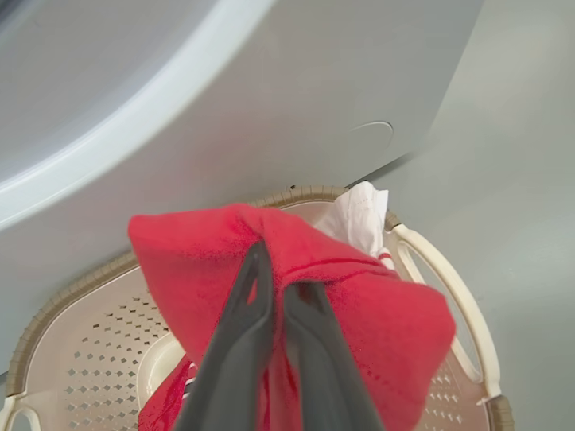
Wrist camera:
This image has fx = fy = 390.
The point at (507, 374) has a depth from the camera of 38.4 cm.
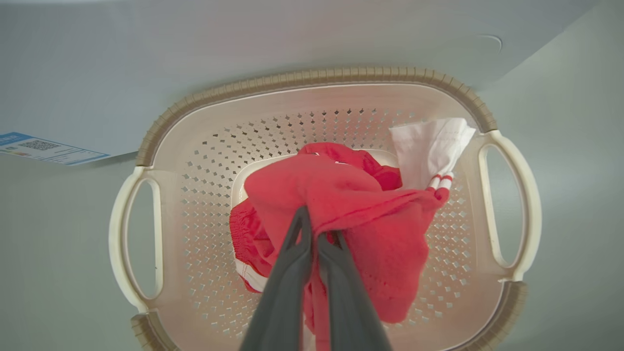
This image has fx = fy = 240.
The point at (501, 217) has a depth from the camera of 37.1 cm.
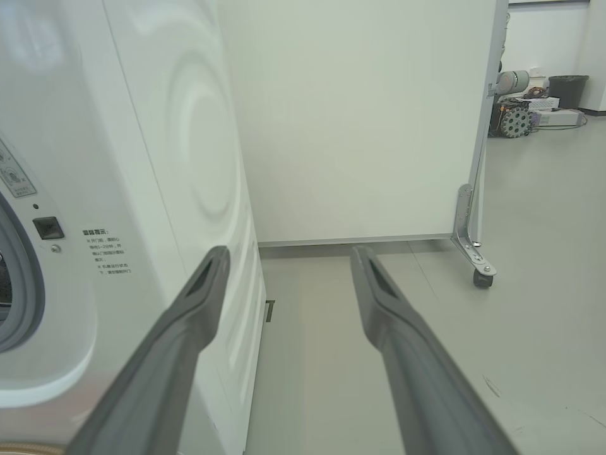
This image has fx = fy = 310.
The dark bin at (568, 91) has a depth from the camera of 261.5 cm.
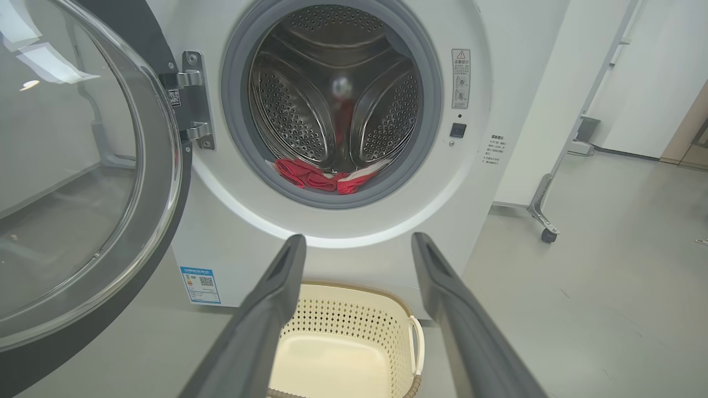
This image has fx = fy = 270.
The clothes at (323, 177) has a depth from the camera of 46.4 cm.
